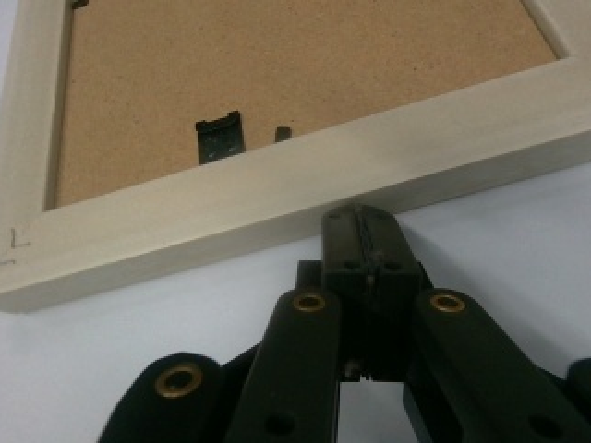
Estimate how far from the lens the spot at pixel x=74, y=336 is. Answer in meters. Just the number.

0.165

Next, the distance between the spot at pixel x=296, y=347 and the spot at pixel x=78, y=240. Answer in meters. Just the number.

0.117

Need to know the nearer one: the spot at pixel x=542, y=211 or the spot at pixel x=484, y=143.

spot at pixel x=484, y=143

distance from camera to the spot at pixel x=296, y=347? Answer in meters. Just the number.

0.061

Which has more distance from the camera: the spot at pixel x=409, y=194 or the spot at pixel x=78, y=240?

spot at pixel x=78, y=240

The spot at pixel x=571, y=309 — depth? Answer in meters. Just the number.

0.124

